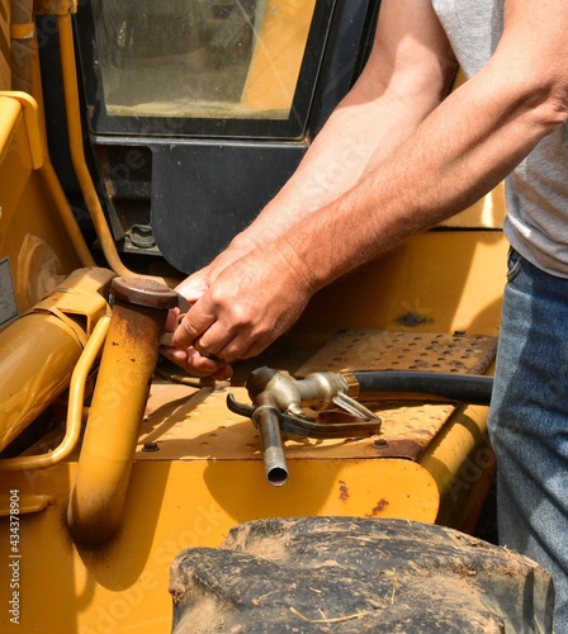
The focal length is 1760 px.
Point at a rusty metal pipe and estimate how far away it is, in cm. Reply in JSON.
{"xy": [118, 407], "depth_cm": 168.0}
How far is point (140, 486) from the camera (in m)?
1.716
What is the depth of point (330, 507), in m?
1.695
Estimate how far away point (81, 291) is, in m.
1.865
